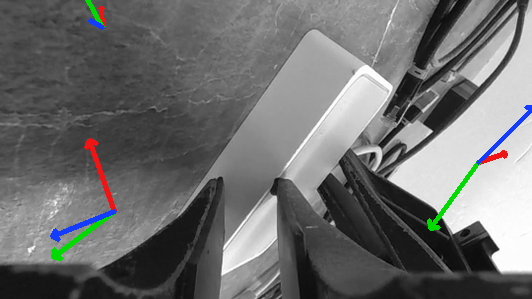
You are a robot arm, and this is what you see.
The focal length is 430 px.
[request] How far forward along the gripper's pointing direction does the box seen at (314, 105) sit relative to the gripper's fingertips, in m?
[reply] 0.016m
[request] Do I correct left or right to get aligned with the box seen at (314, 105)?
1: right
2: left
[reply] 1
